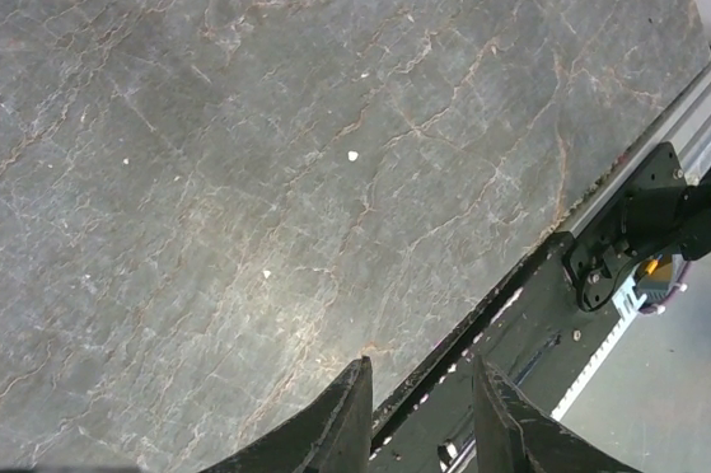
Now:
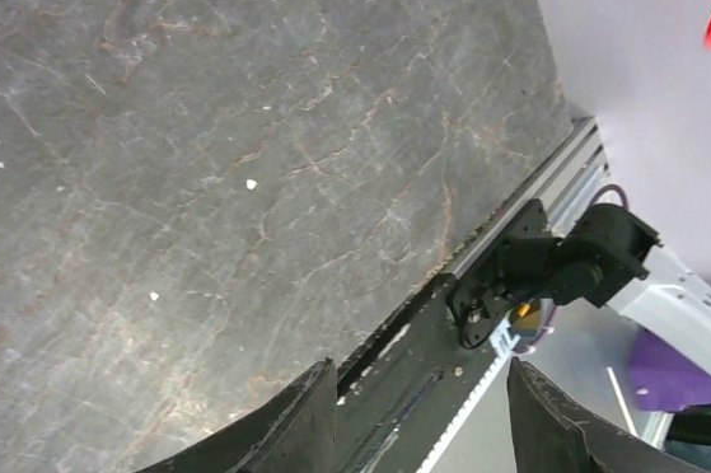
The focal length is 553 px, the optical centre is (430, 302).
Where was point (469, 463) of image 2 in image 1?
[591, 429]
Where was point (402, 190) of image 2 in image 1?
[511, 146]
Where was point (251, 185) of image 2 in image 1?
[352, 156]
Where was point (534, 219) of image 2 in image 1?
[664, 165]
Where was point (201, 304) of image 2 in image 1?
[311, 279]
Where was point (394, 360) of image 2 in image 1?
[507, 325]
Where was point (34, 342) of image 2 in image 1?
[166, 321]
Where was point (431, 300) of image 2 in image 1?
[546, 262]
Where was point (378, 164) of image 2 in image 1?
[483, 122]
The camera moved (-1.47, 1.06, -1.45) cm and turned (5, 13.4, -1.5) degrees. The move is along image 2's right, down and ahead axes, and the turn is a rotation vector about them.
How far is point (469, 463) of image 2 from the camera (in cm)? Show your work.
In image 1: (591, 429)
Lens distortion: small
With the camera's turn undone = (591, 429) rotated by (-5, -13.4, 1.5) degrees = (456, 478)
Shift in y = 478 - 463 = 15 px
Pixels from centre = 478 - 302 = 176 px
Depth = (focal length · move down - pixels from centre · move ahead) / shift = (553 · 1.06 - 176 · (-1.45)) / 15 = (586.18 - (-255.2)) / 15 = 841.38 / 15 = 56.1 cm
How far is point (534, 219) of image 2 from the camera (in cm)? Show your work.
In image 1: (664, 165)
Lens distortion: small
With the camera's turn undone = (664, 165) rotated by (-5, -13.4, 1.5) degrees = (523, 227)
Shift in x = 523 - 534 = -11 px
Pixels from centre = 523 - 430 = 93 px
Depth = (focal length · move right - pixels from centre · move ahead) / shift = (553 · (-1.47) - 93 · (-1.45)) / (-11) = (-812.91 - (-134.85)) / (-11) = -678.06 / (-11) = 61.6 cm
